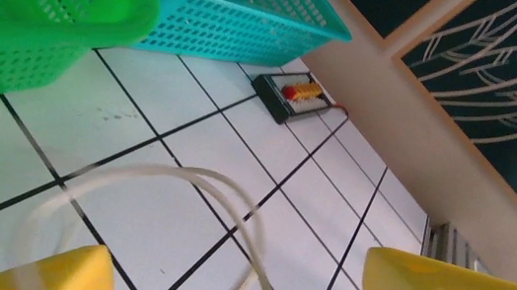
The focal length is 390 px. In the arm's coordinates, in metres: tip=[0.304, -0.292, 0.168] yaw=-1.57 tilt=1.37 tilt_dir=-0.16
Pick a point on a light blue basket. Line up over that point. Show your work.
Light blue basket: pixel (258, 9)
Spot straight below the gripper: below the picture
Error right in the picture ≈ 0.059 m
Error up in the picture ≈ 0.290 m
Picture right, in the arm's axes = (cos(yaw), sin(yaw)) = (cos(-1.57), sin(-1.57)) = (0.001, -1.000)
Picture up, in the arm's axes = (-sin(yaw), cos(yaw)) = (1.000, 0.001)
Move = error right × picture right + error up × picture up = 0.059 × (0.001, -1.000) + 0.290 × (1.000, 0.001) = (0.290, -0.059) m
New position = tip + move = (0.304, -0.292) + (0.290, -0.059) = (0.594, -0.351) m
Distance to move = √(0.290² + (-0.059)²) = 0.296 m
Lined up to begin with (within 0.02 m)? 0.296 ≥ 0.02, so no
